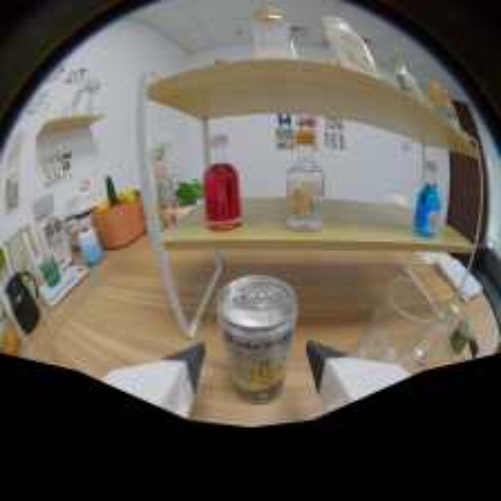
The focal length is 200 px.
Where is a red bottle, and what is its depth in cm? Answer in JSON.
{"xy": [222, 191], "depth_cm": 18.2}
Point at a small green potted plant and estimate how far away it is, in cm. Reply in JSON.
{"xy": [186, 193], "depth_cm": 128.4}
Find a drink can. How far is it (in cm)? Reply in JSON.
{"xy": [256, 314], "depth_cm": 11.3}
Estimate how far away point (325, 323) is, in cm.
27.6
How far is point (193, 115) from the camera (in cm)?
24.0
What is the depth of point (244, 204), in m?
0.316
